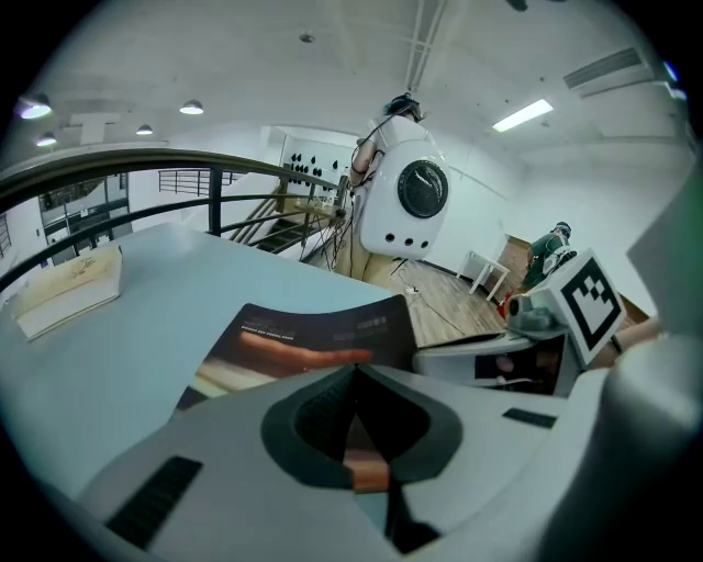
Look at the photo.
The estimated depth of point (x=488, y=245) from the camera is 303.6 cm.
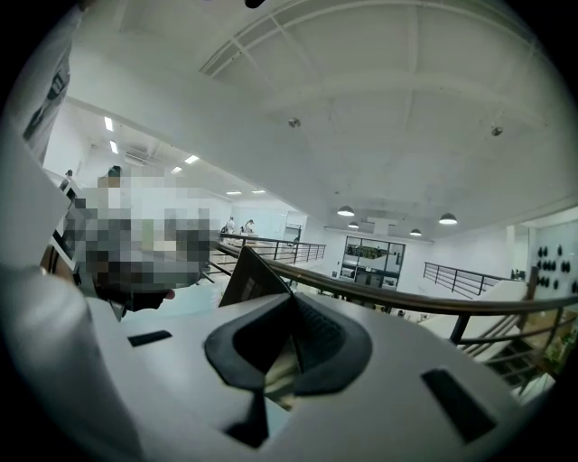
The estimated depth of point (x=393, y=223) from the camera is 528.5 cm.
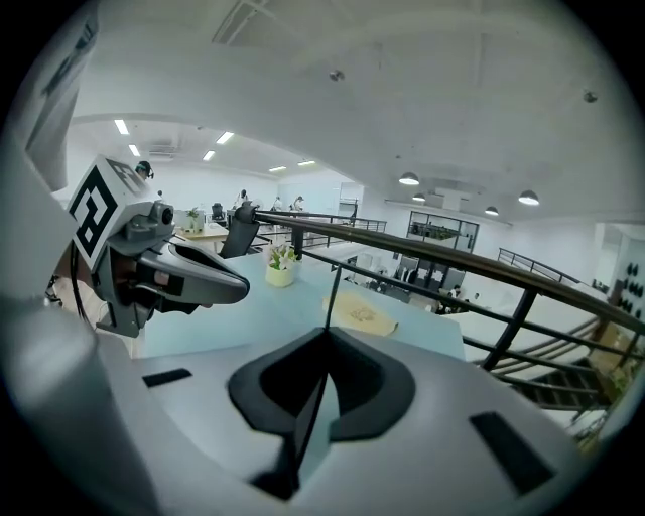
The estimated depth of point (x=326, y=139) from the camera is 286.7 cm.
